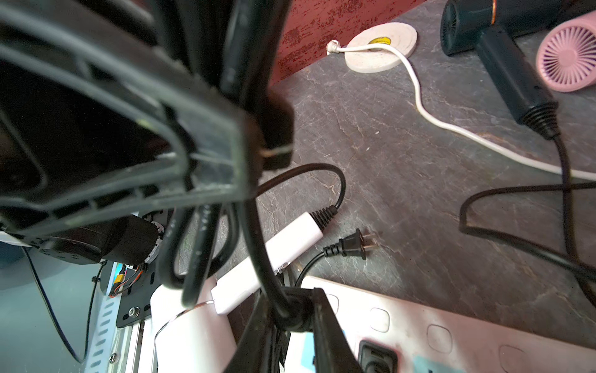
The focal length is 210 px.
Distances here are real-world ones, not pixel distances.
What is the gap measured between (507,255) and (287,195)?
0.772 ft

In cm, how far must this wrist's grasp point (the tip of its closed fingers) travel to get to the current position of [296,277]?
15.6

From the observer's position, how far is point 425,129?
0.28 m

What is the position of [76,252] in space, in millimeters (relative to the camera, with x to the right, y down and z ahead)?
(-229, 69, 220)

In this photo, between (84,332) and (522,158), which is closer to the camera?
(522,158)

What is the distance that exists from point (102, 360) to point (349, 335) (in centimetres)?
31.9

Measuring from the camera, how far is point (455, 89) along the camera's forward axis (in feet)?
0.96

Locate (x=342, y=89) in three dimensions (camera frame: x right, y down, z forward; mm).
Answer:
(87, -154, 372)

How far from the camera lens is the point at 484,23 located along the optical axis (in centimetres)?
27.3

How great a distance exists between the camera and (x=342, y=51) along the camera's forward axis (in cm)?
41.0

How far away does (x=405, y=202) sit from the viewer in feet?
0.79

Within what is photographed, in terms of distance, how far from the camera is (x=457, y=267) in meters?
0.20

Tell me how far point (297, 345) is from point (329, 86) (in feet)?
1.21

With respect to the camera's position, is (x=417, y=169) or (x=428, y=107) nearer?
(x=417, y=169)

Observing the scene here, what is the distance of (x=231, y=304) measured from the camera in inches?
8.39

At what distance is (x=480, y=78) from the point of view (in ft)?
0.94

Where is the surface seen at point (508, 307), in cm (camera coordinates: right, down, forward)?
(17.7, 9.6, 17.2)

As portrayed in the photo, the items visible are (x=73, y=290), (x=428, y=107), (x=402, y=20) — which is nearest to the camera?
(x=428, y=107)

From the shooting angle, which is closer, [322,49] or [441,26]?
[441,26]

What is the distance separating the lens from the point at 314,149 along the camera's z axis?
327 millimetres

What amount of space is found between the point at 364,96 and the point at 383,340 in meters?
0.31

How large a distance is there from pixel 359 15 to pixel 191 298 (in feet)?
1.90

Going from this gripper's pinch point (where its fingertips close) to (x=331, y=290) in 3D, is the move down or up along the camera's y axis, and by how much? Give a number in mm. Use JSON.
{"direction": "down", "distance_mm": 44}

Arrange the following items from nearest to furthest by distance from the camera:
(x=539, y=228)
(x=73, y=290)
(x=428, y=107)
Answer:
(x=539, y=228)
(x=428, y=107)
(x=73, y=290)

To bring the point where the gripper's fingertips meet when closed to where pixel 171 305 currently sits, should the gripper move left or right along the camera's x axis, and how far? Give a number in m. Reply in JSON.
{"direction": "left", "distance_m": 0.118}

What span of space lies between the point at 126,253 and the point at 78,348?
14.9 centimetres

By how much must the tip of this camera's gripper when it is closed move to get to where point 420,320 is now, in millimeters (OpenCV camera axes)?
(99, 51, 69)
